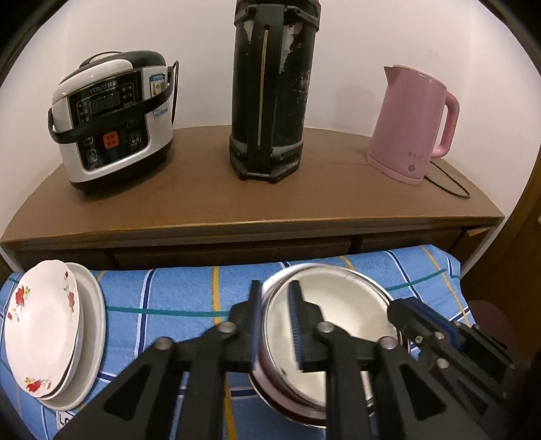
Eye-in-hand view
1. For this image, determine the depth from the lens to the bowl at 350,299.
I'd estimate 15.3 centimetres.
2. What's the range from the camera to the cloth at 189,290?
Estimated at 19.8 centimetres.
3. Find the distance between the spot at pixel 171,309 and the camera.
Its depth is about 18.0 centimetres.
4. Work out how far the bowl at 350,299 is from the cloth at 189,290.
About 15.5 centimetres.
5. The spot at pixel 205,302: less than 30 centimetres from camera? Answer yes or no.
yes
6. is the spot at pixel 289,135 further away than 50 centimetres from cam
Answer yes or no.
no
